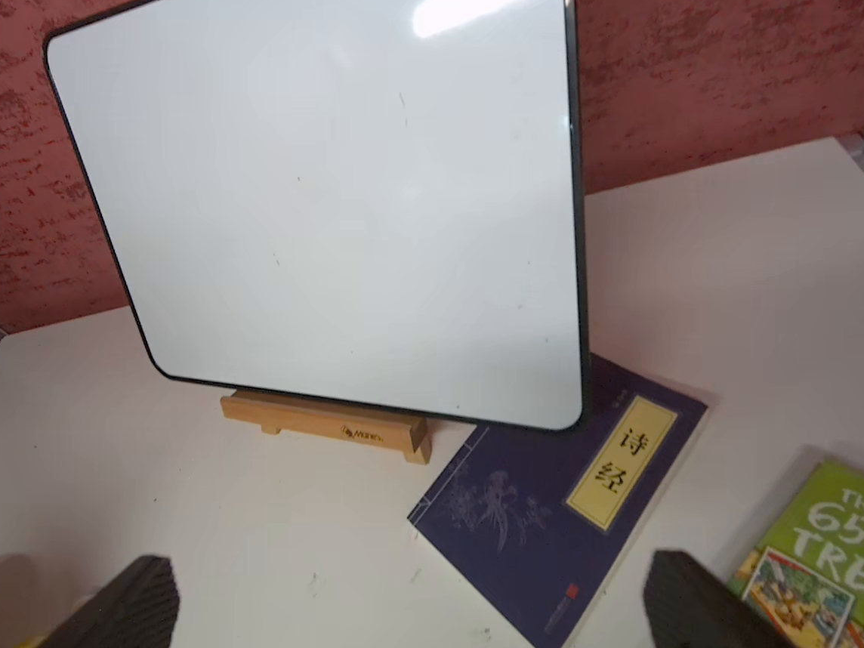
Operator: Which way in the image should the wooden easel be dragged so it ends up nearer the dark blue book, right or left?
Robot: right
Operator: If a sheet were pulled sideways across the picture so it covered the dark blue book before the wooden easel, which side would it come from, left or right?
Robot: right
